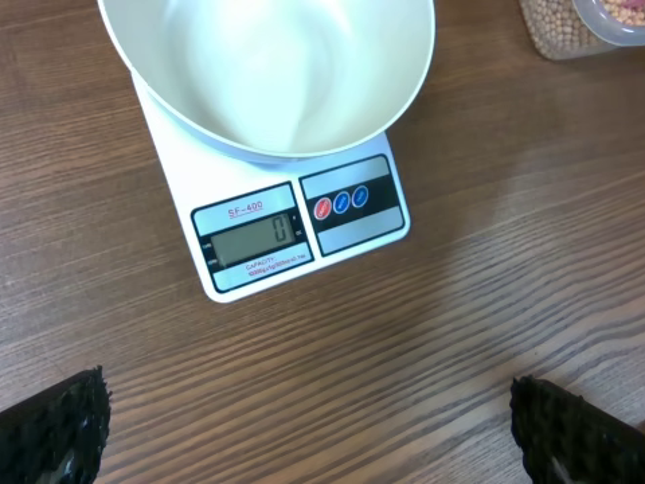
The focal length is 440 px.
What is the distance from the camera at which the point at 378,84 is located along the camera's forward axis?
0.265 metres

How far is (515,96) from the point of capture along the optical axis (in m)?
0.376

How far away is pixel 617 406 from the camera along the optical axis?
371mm

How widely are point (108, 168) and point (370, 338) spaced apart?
0.690 feet

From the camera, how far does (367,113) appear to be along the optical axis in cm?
25.4

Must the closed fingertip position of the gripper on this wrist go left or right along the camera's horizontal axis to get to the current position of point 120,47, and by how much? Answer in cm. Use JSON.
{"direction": "left", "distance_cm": 8.6}

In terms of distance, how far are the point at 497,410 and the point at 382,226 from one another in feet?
0.567

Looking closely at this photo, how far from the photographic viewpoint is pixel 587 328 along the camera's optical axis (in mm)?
371

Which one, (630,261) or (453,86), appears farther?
(630,261)

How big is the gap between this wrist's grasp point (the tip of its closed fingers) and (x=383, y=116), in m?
0.173

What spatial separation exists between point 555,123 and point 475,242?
0.141m

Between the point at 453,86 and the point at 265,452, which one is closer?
the point at 265,452

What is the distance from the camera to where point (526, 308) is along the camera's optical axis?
35.5 cm

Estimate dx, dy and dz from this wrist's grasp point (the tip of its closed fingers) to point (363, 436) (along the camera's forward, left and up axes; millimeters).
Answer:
(211, -30, -103)

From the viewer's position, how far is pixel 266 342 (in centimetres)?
29.4

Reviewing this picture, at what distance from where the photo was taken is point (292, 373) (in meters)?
0.297

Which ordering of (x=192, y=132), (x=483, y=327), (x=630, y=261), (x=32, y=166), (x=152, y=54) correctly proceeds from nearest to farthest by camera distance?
(x=192, y=132), (x=152, y=54), (x=32, y=166), (x=483, y=327), (x=630, y=261)

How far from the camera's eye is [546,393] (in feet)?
0.290

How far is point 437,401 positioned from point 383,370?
50mm

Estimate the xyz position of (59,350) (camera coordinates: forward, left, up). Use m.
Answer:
(0.259, 0.158, -0.065)

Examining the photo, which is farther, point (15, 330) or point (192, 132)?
point (15, 330)

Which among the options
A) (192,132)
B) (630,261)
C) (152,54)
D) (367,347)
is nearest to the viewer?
(192,132)

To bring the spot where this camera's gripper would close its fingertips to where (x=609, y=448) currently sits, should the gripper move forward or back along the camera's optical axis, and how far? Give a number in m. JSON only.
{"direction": "back", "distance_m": 0.026}

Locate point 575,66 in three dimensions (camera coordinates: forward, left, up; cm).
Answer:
(39.9, -23.3, 16.2)

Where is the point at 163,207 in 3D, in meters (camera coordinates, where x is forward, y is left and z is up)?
(0.284, 0.104, 0.022)

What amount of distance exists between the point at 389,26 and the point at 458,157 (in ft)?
0.422

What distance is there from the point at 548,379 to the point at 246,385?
24.5 centimetres
